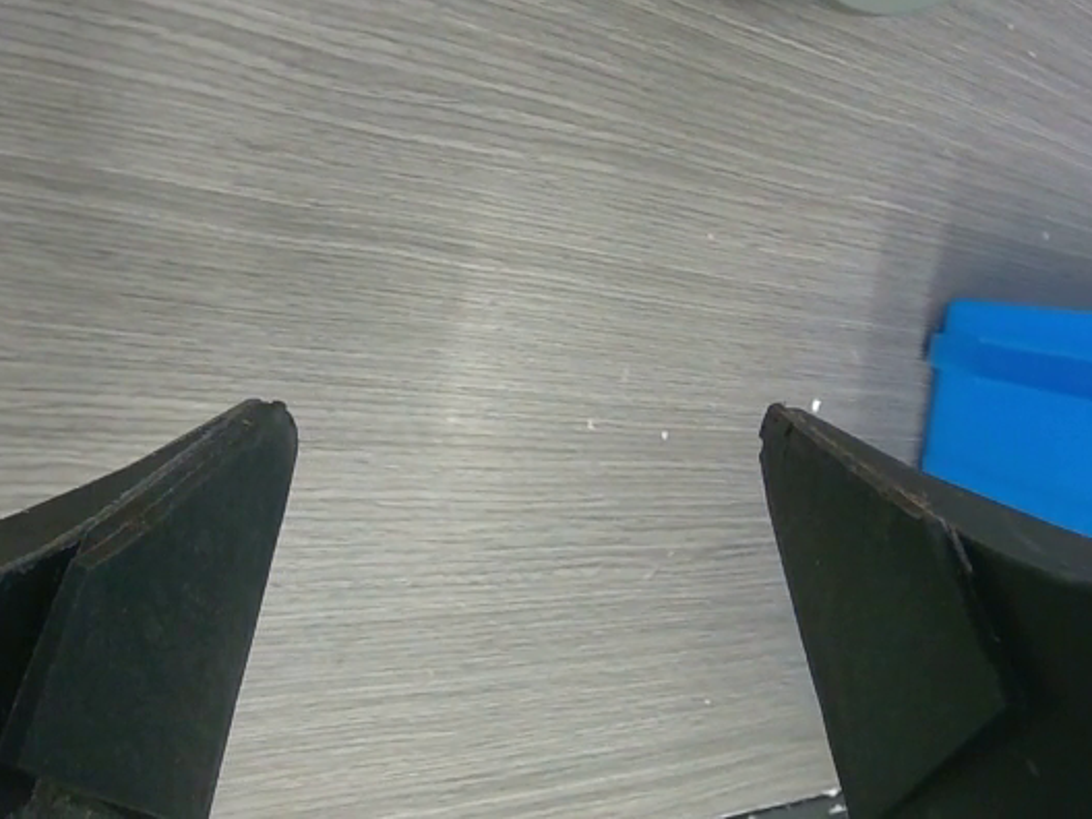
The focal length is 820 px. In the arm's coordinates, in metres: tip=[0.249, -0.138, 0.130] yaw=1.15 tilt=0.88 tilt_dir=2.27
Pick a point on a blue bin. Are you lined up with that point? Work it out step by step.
Blue bin: pixel (1064, 416)
Where the gripper would land if it went straight down: (351, 350)
Offset right in the picture ≈ 0.269 m
Offset up in the picture ≈ -0.036 m
Picture right, in the arm's axes = (cos(yaw), sin(yaw)) = (cos(1.15), sin(1.15)) = (0.408, 0.913)
Picture up, in the arm's axes = (-sin(yaw), cos(yaw)) = (-0.913, 0.408)
Move = offset right × picture right + offset up × picture up = 0.269 × (0.408, 0.913) + (-0.036) × (-0.913, 0.408) = (0.143, 0.231) m
Target = tip + move = (0.249, -0.138) + (0.143, 0.231) = (0.392, 0.093) m
Length of the move = √(0.143² + 0.231²) = 0.272 m
Lined up (within 0.02 m)? 0.272 ≥ 0.02, so no
